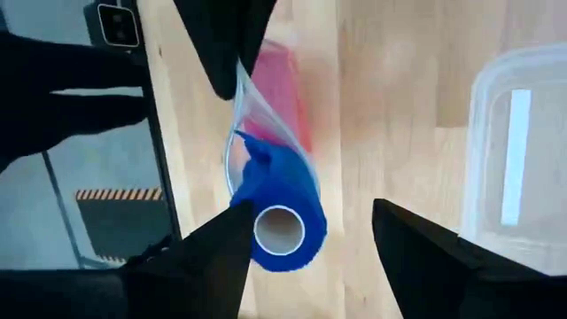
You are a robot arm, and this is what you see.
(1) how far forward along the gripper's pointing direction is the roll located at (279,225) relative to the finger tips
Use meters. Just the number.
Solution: 0.008
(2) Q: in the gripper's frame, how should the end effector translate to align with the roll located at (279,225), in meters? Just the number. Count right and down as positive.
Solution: [-0.013, 0.012]
